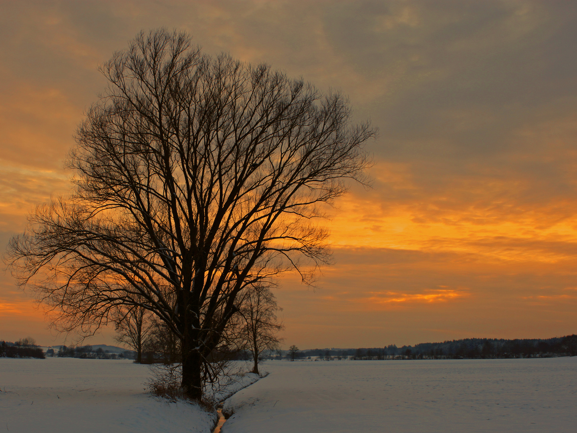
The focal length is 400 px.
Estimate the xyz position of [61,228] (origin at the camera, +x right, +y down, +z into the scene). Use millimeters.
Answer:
(-8455, 435, 14646)

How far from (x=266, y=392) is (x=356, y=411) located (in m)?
9.66

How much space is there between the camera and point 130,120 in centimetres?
1721

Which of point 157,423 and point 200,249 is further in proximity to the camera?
point 200,249

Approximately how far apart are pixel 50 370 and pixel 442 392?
142 ft

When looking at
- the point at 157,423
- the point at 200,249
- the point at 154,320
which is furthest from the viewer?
the point at 154,320

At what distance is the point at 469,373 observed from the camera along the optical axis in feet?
164

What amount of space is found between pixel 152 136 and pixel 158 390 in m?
10.7

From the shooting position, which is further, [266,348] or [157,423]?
[266,348]

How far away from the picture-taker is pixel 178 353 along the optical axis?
1789 centimetres

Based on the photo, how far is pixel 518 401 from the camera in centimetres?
2131

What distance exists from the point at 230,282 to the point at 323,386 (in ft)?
62.4

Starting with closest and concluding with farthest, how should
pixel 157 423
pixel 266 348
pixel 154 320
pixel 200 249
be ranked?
pixel 157 423 → pixel 200 249 → pixel 154 320 → pixel 266 348

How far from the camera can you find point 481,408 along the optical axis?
19086 millimetres

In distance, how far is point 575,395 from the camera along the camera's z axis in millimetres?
23072

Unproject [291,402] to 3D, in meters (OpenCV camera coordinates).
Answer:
(0.15, 9.78, 20.87)

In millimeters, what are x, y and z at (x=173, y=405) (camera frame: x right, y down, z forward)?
(-4344, 7116, 14915)

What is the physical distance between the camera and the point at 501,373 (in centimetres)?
4956

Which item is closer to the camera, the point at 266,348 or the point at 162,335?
the point at 162,335

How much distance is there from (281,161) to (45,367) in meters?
50.8

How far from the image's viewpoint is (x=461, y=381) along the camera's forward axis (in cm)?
3751

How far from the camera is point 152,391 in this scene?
16641 millimetres

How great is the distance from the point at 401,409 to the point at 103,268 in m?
15.1
